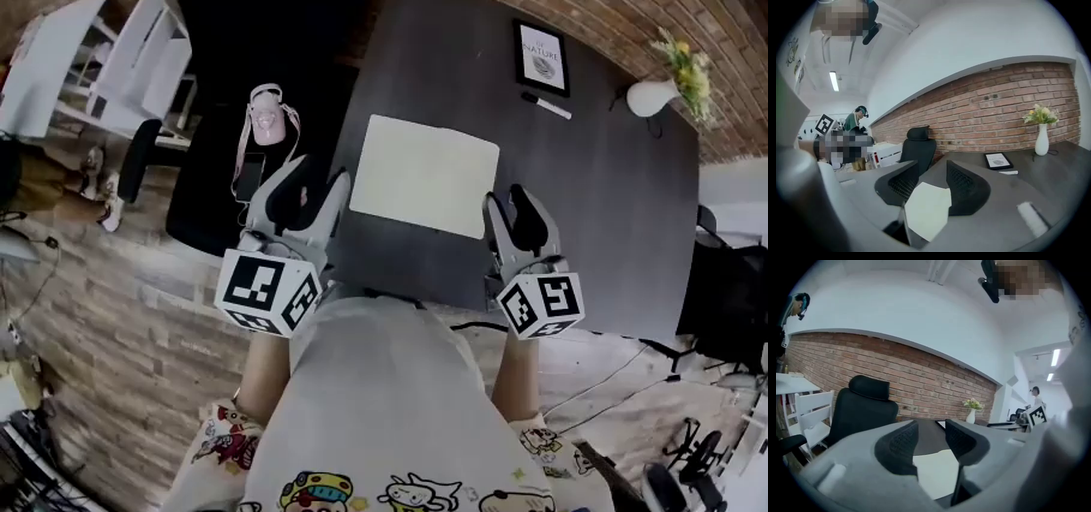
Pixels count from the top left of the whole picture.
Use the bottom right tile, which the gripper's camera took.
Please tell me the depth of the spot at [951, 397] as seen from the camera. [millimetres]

852

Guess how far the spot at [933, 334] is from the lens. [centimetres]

61.9

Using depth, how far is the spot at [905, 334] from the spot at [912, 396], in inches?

22.3

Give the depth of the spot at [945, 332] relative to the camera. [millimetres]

659

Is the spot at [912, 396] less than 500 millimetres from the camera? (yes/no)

No

